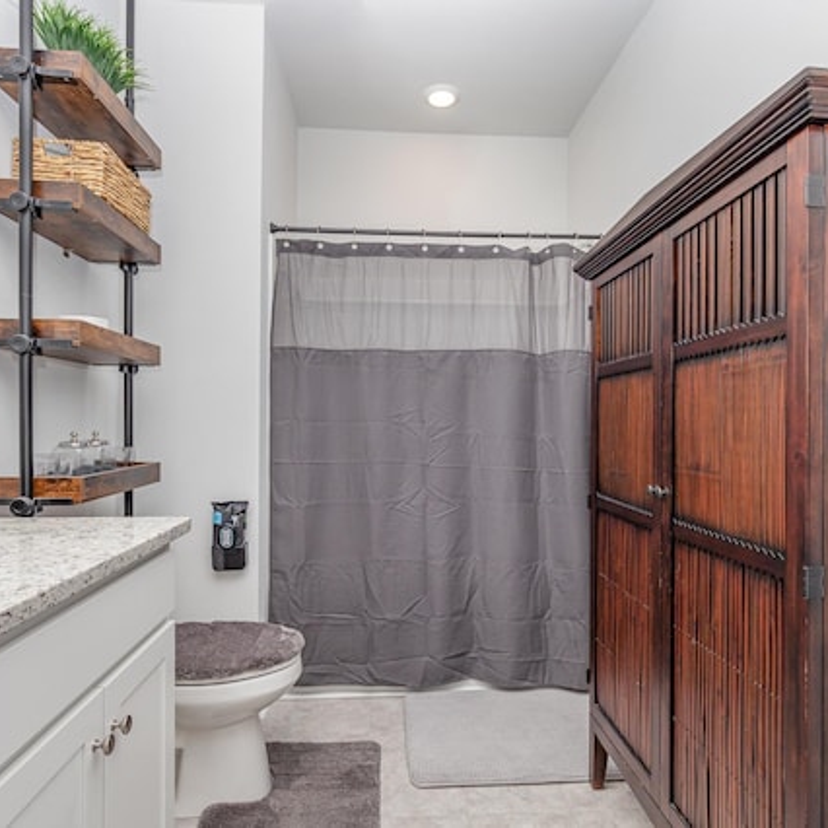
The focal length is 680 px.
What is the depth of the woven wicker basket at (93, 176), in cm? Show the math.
Endpoints: (12, 141), (151, 198)
Physical span ≈ 37.8 cm
Span in pixels = √((151 - 12)² + (198 - 141)²) = 150 px
Distance from the camera = focal length · physical span / span in pixels = 680 · 37.8 / 150 = 171.4 cm
